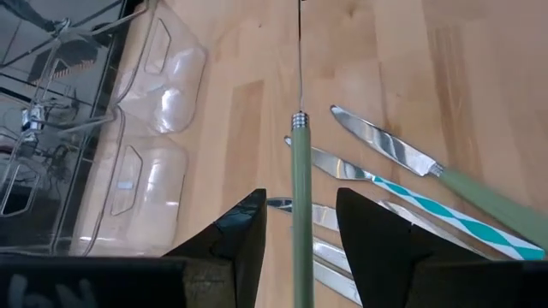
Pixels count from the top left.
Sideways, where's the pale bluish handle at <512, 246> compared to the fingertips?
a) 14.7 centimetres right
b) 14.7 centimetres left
a
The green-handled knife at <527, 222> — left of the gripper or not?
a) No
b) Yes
a
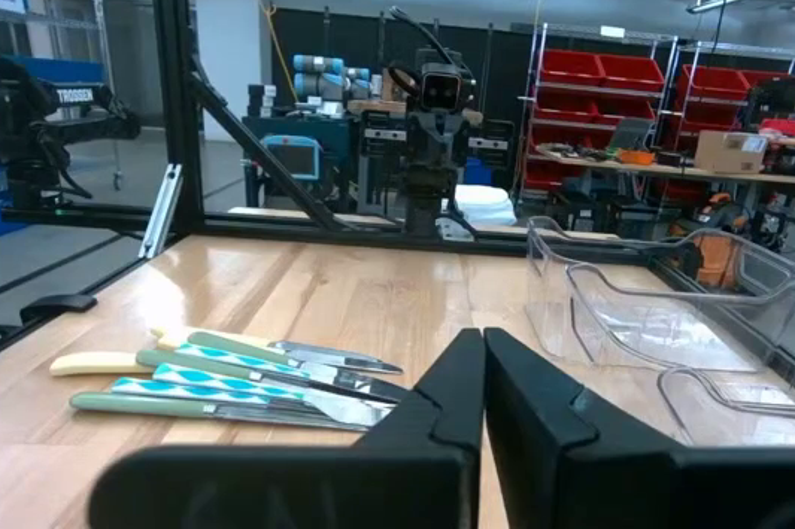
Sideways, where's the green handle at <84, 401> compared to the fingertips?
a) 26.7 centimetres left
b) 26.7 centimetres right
a
